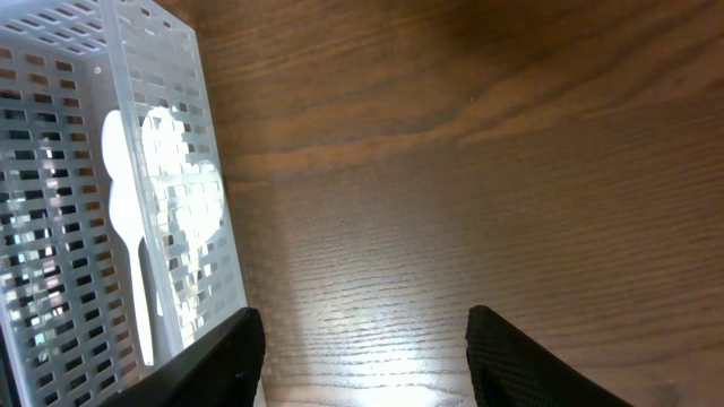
> Do you need to move left to be aligned with the perforated container at pixel (98, 55)?
yes
> I need to center on the white spoon at pixel (125, 209). Shift left or right?
left
> Give the depth of the perforated container at pixel (98, 55) relative to the camera.
It's about 28.4 cm away.
> Compute the up-down displacement of the perforated container at pixel (98, 55) from the gripper's pointing axis in the end effector's frame.
Moving 5.7 cm up aligns it.
> fingertips to the white spoon at pixel (125, 209), forward component along the tool axis only?
About 19.0 cm.
